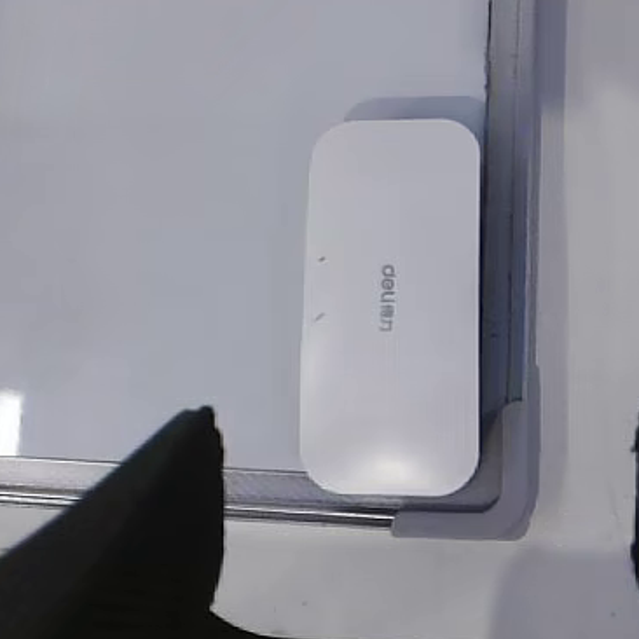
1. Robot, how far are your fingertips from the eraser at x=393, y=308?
I'd put it at 171 mm.
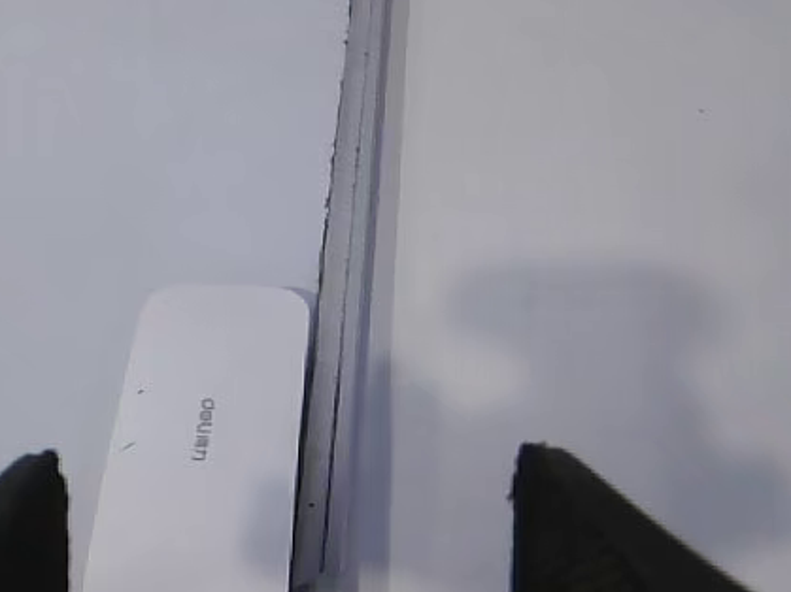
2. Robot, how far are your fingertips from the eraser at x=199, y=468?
I'd put it at 174 mm.
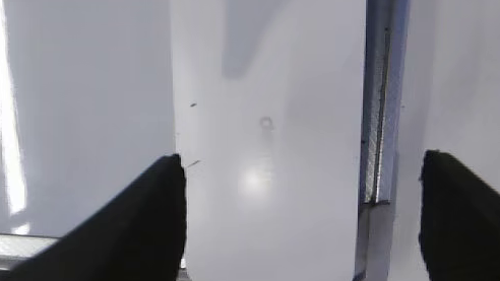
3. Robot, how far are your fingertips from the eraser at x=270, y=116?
I'd put it at 46 mm.
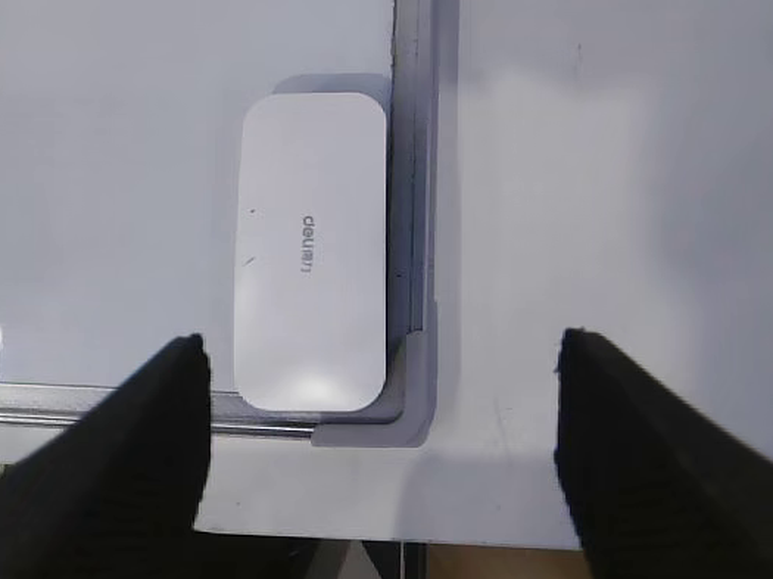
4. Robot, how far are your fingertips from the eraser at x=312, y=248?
I'd put it at 172 mm.
